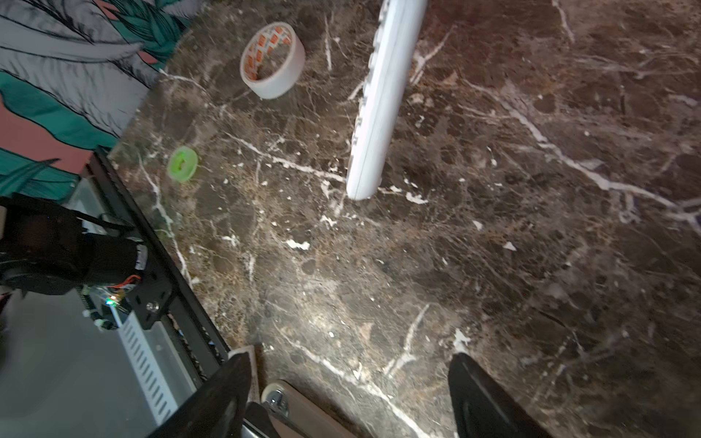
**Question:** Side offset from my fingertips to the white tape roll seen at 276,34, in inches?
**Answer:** Approximately 3.7in left.

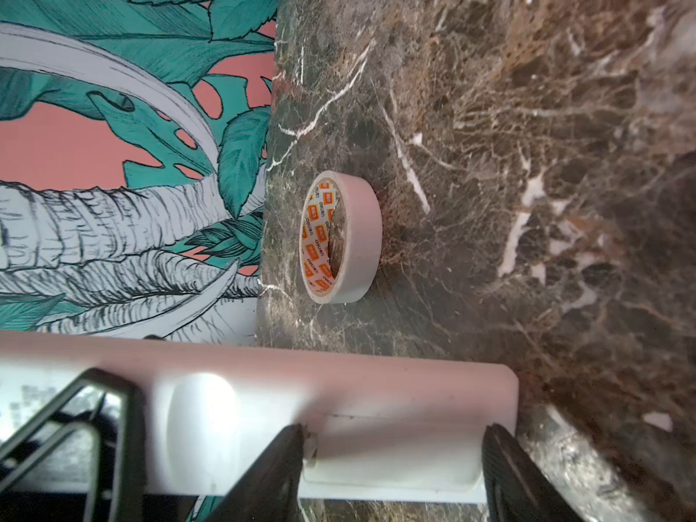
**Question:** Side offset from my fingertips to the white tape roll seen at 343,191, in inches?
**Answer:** Approximately 1.1in left.

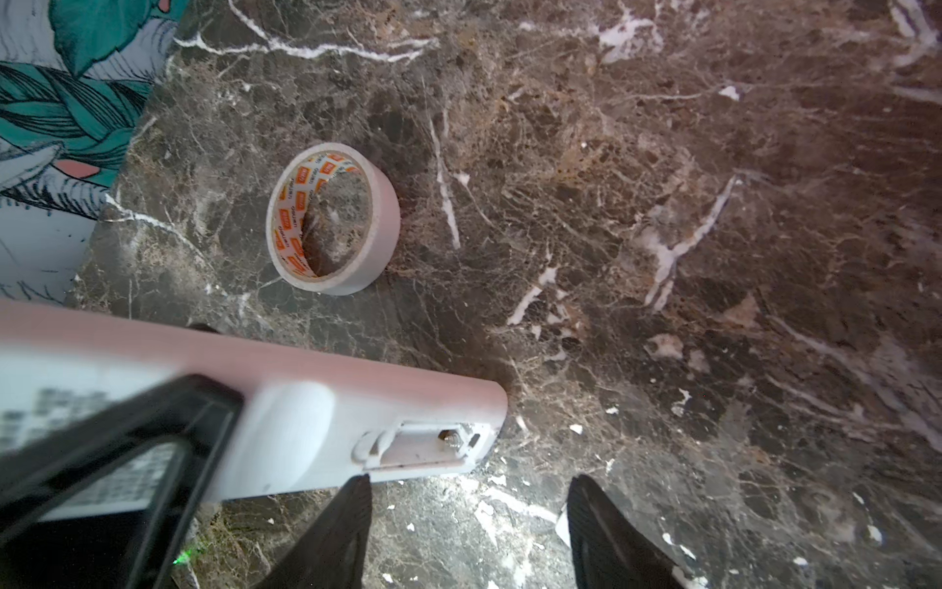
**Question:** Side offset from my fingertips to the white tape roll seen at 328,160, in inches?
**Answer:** Approximately 3.6in left.

